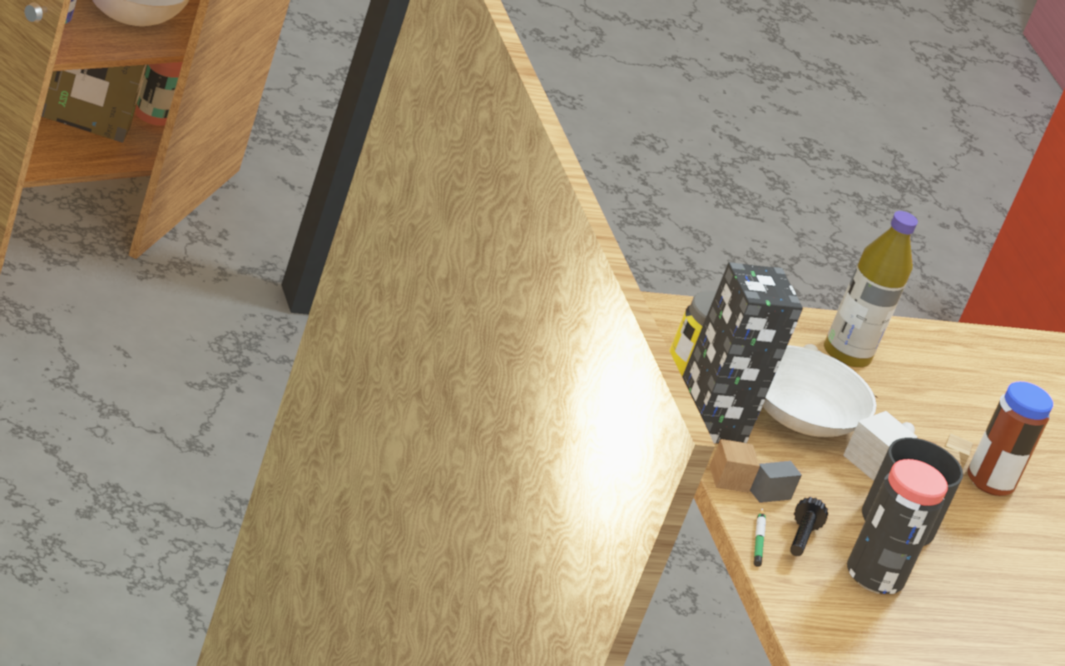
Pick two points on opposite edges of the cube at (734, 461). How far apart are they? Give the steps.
Physical span ≈ 5.5 cm
Edges: (730, 490), (738, 442)
Apparent span = √((738 − 730)² + (490 − 442)²) = 49 px
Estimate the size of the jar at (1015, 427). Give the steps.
Physical span ≈ 14.0 cm
Edges: (985, 491), (1036, 385)
Apparent span = √((1036 − 985)² + (491 − 385)²) = 118 px
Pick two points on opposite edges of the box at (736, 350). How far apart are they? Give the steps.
Physical span ≈ 10.2 cm
Edges: (698, 335), (777, 367)
Apparent span = √((777 − 698)² + (367 − 335)²) = 85 px
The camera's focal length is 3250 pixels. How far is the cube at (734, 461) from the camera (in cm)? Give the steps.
Distance from the camera = focal length × physical span ÷ apparent span = 3250 × 5.5 ÷ 49 = 364.8 cm
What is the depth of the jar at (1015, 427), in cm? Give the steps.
Distance from the camera = focal length × physical span ÷ apparent span = 3250 × 14.0 ÷ 118 = 385.6 cm
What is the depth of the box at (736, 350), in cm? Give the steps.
Distance from the camera = focal length × physical span ÷ apparent span = 3250 × 10.2 ÷ 85 = 390.0 cm
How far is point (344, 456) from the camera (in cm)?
373.5
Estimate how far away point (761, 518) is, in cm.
365.8
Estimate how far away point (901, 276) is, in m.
3.932
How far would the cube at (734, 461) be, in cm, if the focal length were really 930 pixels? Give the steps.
Distance from the camera = focal length × physical span ÷ apparent span = 930 × 5.5 ÷ 49 = 104.4 cm
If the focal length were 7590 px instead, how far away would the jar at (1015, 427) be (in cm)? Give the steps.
Distance from the camera = focal length × physical span ÷ apparent span = 7590 × 14.0 ÷ 118 = 900.5 cm
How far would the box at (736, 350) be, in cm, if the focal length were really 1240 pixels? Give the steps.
Distance from the camera = focal length × physical span ÷ apparent span = 1240 × 10.2 ÷ 85 = 148.8 cm
